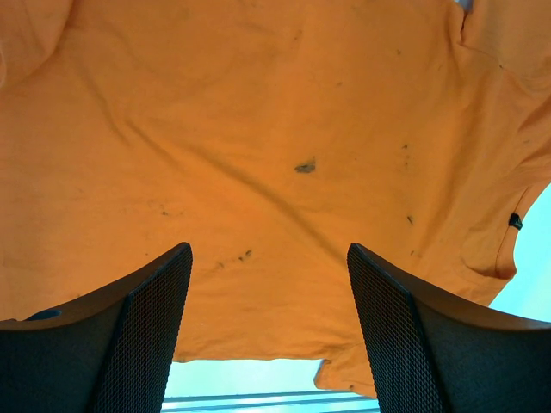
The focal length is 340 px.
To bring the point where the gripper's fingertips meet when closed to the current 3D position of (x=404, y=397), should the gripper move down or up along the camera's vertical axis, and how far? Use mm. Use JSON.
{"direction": "down", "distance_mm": 33}

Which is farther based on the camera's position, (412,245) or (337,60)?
(412,245)

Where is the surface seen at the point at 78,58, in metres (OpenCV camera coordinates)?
(-0.144, -0.110, 0.243)

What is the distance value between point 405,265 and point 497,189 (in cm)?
13.9

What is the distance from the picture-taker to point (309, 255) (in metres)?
0.371

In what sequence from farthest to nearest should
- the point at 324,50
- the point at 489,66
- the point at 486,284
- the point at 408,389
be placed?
the point at 486,284 → the point at 489,66 → the point at 324,50 → the point at 408,389

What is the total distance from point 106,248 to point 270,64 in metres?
0.220

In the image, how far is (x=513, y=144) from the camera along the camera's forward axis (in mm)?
371

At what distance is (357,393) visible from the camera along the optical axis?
501 mm

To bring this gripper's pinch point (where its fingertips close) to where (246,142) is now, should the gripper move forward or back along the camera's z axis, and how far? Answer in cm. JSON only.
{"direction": "forward", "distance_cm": 15.1}

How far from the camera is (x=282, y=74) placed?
28.4cm

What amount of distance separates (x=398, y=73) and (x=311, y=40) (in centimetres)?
8.9

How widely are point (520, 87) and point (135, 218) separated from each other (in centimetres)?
40.2

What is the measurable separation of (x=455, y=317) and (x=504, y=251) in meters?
0.461

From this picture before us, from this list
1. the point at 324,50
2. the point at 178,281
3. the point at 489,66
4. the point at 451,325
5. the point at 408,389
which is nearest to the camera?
the point at 451,325

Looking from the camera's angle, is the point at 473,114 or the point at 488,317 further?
the point at 473,114

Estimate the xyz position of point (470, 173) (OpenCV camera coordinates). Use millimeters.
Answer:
(216, -39, 374)

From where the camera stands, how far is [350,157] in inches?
13.07

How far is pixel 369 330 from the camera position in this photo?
120mm

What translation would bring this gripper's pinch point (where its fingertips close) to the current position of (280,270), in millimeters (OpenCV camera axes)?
(8, 50, 220)

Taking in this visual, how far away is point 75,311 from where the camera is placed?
2.97 inches

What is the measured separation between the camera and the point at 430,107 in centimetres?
33.0

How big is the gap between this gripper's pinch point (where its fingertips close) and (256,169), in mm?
174

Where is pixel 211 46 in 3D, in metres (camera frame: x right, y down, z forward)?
(-0.051, -0.126, 0.262)

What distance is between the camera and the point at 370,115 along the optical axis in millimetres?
319

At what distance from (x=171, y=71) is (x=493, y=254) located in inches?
17.47

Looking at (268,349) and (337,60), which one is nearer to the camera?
(337,60)
